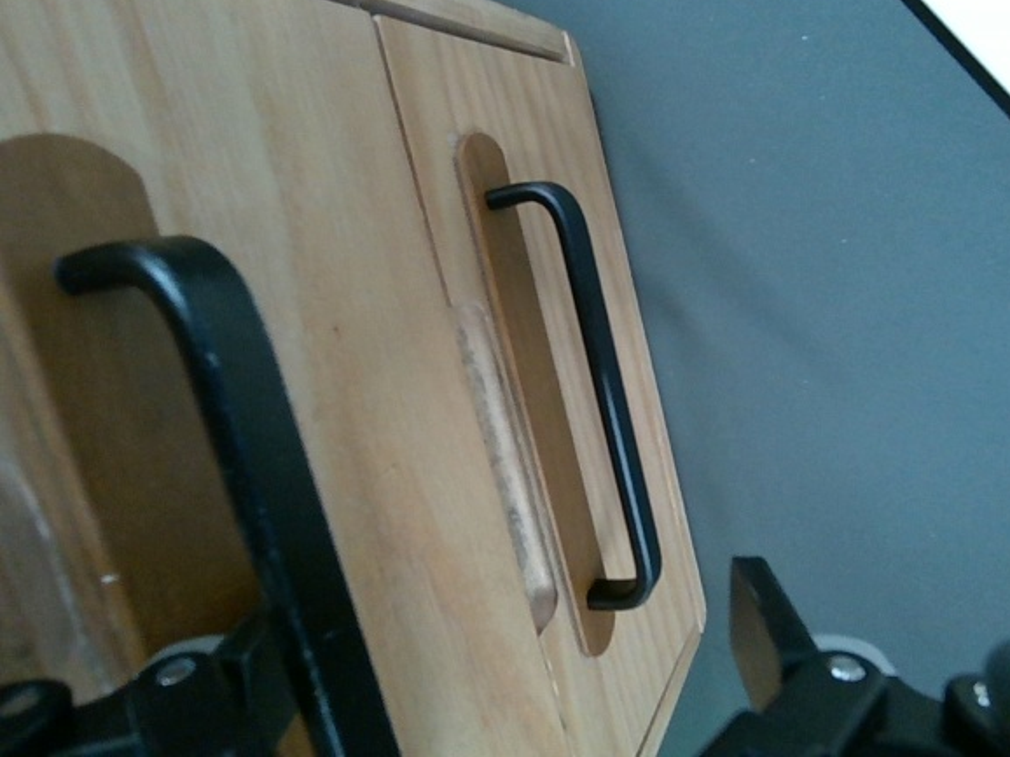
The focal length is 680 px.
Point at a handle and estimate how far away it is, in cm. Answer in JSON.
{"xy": [193, 284], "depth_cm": 10.5}
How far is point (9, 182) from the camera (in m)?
0.110
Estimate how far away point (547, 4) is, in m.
0.355
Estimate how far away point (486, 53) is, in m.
0.265
